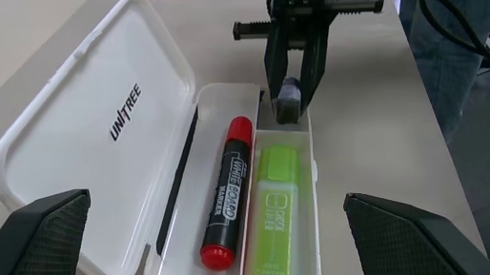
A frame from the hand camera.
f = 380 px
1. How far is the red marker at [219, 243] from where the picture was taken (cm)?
Looks like 19.8 cm.
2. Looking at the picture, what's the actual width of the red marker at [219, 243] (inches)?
Somewhere near 0.7 in.
